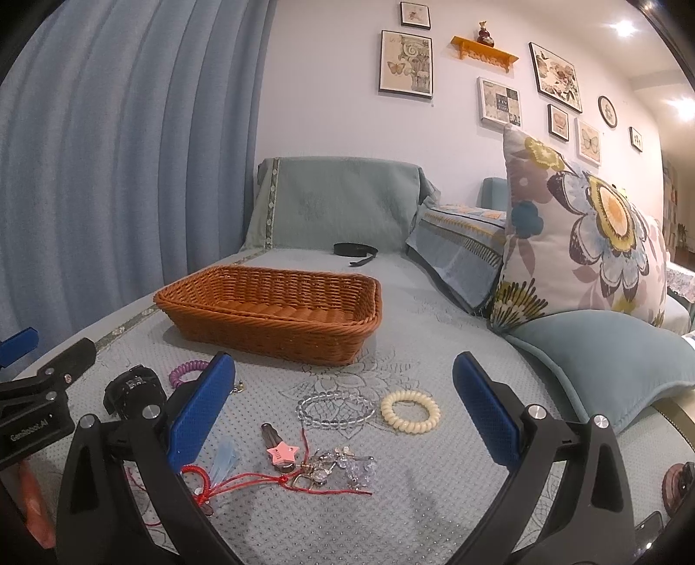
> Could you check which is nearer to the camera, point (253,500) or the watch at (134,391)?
Point (253,500), I think.
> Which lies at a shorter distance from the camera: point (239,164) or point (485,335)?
Should be point (485,335).
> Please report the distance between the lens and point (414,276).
Maybe 30.6 in.
